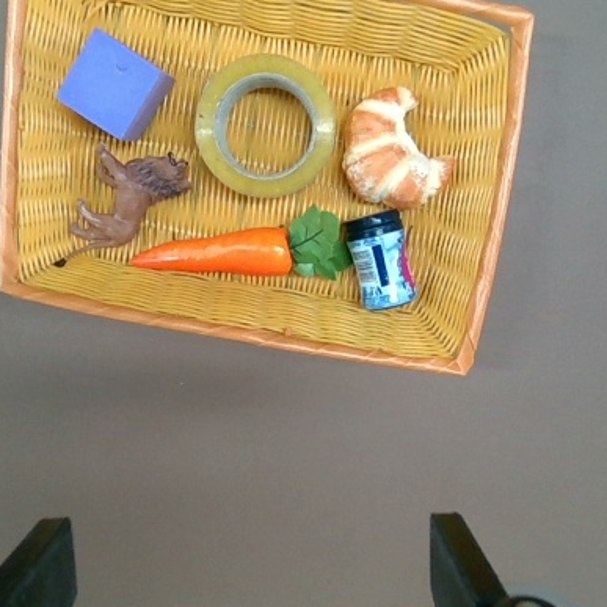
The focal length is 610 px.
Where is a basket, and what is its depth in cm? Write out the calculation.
Pixel: (193, 10)
Edge pixels: (3, 107), (508, 194)
Size in pixels = sqrt((508 - 3)^2 + (194 - 107)^2) = 512 px
Real size ≈ 38.9 cm
Distance = focal length * real size / size in pixels = 610 * 38.9 / 512 = 46.3 cm
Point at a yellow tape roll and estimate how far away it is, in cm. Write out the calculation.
Pixel: (253, 72)
Edge pixels: (265, 54), (265, 196)
Size in pixels = 196 - 54 = 142 px
Real size ≈ 11.0 cm
Distance = focal length * real size / size in pixels = 610 * 11.0 / 142 = 47.3 cm
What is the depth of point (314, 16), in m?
0.476
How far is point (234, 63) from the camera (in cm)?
46.8
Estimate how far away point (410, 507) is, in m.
0.574
